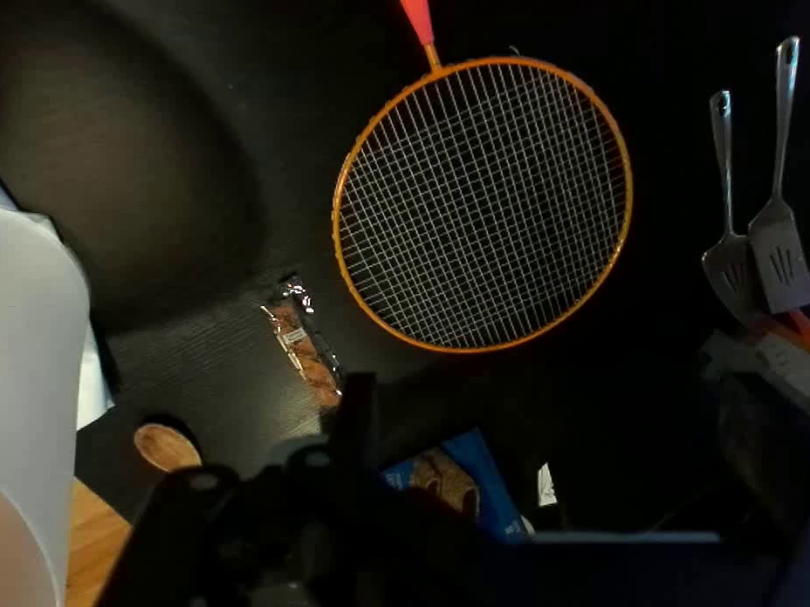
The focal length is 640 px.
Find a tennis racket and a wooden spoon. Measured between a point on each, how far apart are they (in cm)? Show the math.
Tennis racket: at (483, 206), depth ≈ 60.8 cm
Wooden spoon: at (168, 446), depth ≈ 65.0 cm
Gap in the image plane ≈ 39.5 cm
Depth gap = 65.0 - 60.8 = 4.2 cm
Straight-line distance = √(gap in the image plane² + depth gap²) = √(39.5² + 4.2²) = 39.7 cm
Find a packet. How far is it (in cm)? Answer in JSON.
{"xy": [305, 351], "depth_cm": 64.2}
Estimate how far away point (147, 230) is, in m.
0.55
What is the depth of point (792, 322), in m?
0.77
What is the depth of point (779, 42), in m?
0.60
